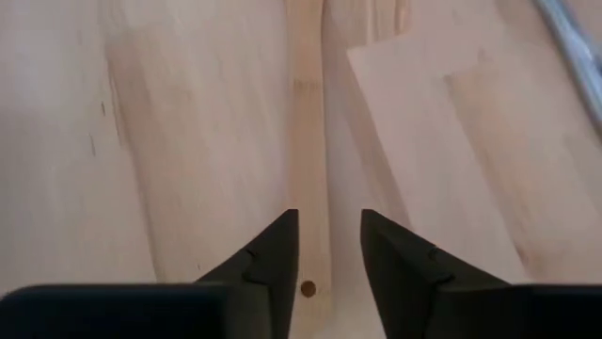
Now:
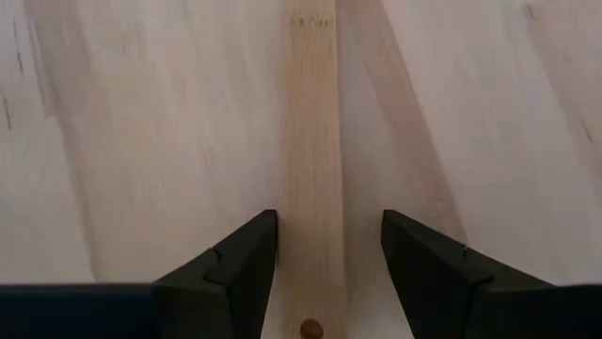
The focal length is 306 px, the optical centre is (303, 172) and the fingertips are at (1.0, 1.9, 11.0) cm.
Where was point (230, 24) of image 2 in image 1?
[251, 83]
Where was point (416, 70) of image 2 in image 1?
[377, 118]
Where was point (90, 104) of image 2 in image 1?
[152, 136]
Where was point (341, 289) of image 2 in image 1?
[327, 258]
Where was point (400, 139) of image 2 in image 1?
[367, 164]
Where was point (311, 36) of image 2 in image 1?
[307, 95]
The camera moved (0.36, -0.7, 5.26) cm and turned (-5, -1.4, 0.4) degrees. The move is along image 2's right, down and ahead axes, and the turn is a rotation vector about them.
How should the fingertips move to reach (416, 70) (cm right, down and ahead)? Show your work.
Match in image 1: (377, 118)
Lens distortion: small
Corrected for the turn = (377, 118) rotated by (5, 1.4, -0.4) degrees = (386, 89)
Shift in x = 386 − 416 = -30 px
Pixels from centre = 386 − 303 = 83 px
Depth = (focal length × move right − pixels from centre × move ahead) ÷ shift = (306 × 0.36 − 83 × 5.26) ÷ (-30) = (110.16 − 436.58) ÷ (-30) = -326.42 ÷ (-30) = 10.9 cm
Right of the camera = (x − centre x) × depth ÷ focal length = (416 − 303) × 10.9 ÷ 306 = 4.0 cm
Down from the camera = (y − centre y) × depth ÷ focal length = (70 − 172) × 10.9 ÷ 306 = -3.6 cm
Offset = (right, down, depth) − fingertips = (4.0, -3.6, 10.9) − (1.0, 1.9, 11.0) = (3.0, -5.5, -0.1) cm
Would closing now pinch that exact spot? no
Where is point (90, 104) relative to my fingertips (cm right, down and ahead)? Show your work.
Match in image 1: (152, 136)
Lens distortion: small
Corrected for the turn = (152, 136) rotated by (5, 1.4, -0.4) degrees = (159, 110)
Shift in x = 159 − 90 = 69 px
Pixels from centre = 159 − 303 = -144 px
Depth = (focal length × move right − pixels from centre × move ahead) ÷ shift = (306 × 0.36 − (-144) × 5.26) ÷ 69 = (110.16 − (-757.44)) ÷ 69 = 867.6 ÷ 69 = 12.6 cm
Right of the camera = (x − centre x) × depth ÷ focal length = (90 − 303) × 12.6 ÷ 306 = -8.8 cm
Down from the camera = (y − centre y) × depth ÷ focal length = (104 − 172) × 12.6 ÷ 306 = -2.8 cm
Offset = (right, down, depth) − fingertips = (-8.8, -2.8, 12.6) − (1.0, 1.9, 11.0) = (-9.8, -4.7, 1.6) cm
Would closing now pinch that exact spot? no
